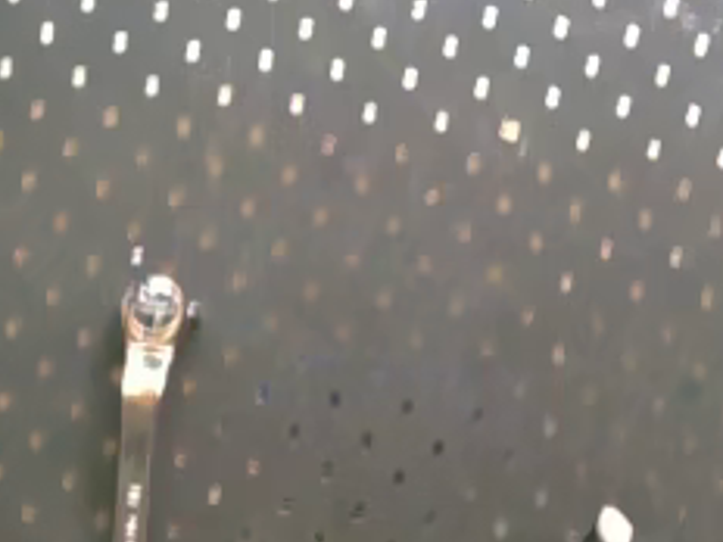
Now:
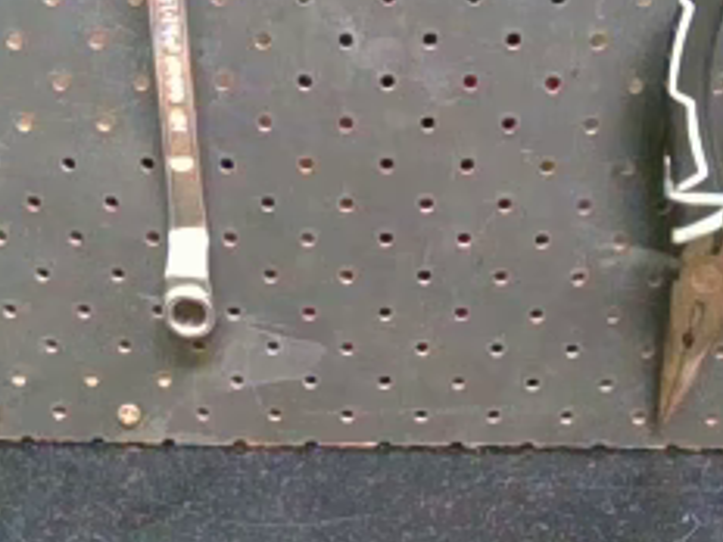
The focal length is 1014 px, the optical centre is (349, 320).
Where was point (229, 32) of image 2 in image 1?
out of view
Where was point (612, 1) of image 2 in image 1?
out of view
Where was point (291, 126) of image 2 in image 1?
out of view
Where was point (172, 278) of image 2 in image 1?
out of view
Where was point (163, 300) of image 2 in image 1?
out of view
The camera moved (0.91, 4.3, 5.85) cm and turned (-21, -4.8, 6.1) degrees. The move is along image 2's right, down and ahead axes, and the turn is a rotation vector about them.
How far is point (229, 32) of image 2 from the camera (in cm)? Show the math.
Same point in image 1: out of view, so can't triangulate
Depth by eye ~ 31.1 cm
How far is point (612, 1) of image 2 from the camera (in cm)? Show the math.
Same point in image 1: out of view, so can't triangulate
Depth by eye ~ 30.5 cm
